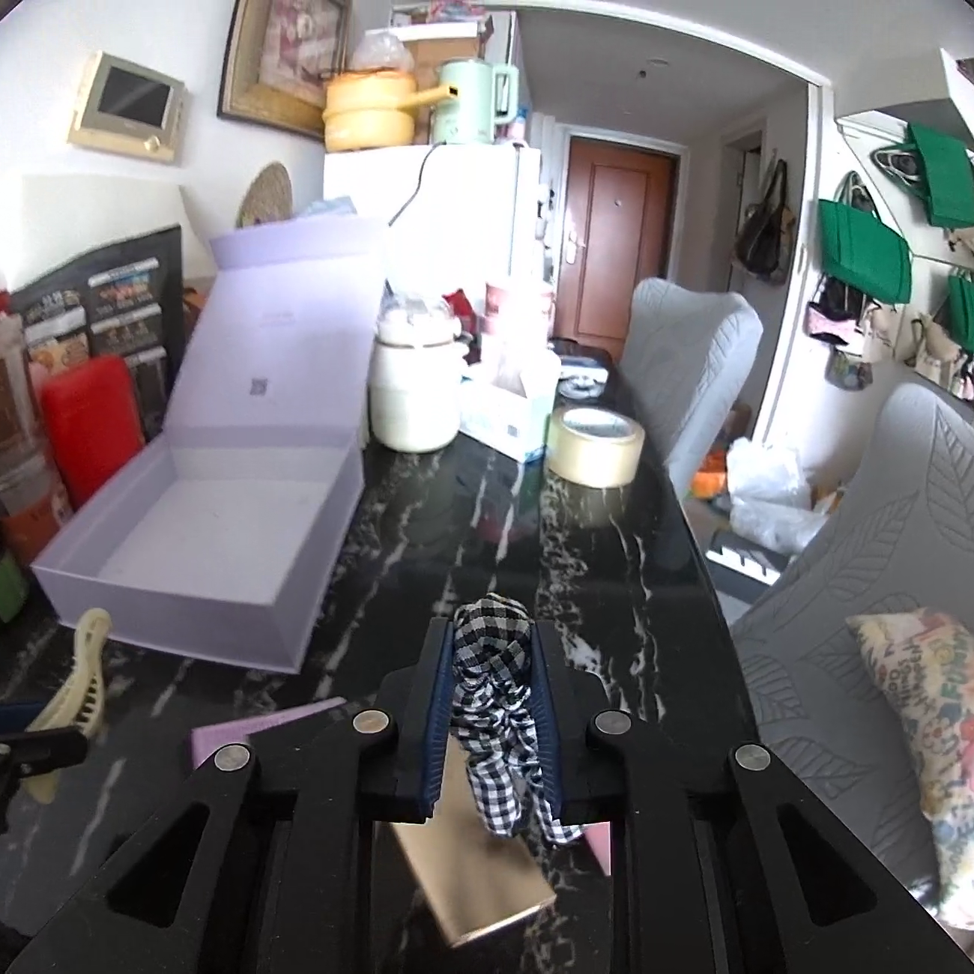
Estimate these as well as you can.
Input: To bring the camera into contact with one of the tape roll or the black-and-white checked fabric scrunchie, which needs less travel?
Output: the black-and-white checked fabric scrunchie
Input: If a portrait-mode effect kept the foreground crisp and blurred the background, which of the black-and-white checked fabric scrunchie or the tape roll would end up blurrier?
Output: the tape roll
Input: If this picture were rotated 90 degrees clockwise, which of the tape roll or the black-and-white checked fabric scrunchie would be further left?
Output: the black-and-white checked fabric scrunchie
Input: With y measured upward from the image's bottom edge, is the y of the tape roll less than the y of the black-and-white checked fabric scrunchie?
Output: no
